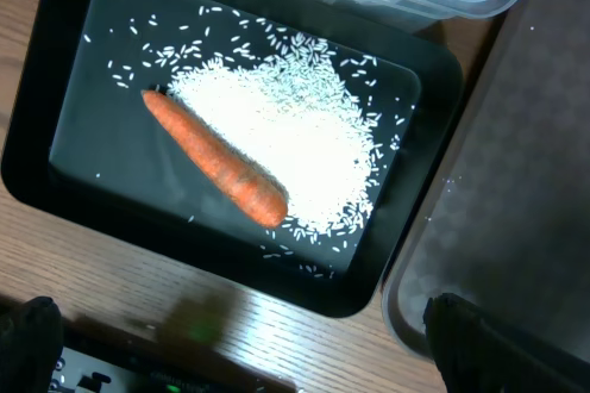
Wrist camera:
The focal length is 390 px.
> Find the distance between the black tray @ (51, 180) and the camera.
About 30.4 cm.
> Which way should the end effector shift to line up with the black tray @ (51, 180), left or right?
Left.
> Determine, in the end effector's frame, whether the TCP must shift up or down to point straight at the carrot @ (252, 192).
Down.
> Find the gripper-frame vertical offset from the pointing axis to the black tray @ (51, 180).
Down: 6.2 cm.
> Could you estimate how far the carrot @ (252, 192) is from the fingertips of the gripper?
About 17.4 cm.
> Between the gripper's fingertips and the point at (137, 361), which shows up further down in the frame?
The point at (137, 361).
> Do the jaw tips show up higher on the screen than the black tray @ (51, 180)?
No.
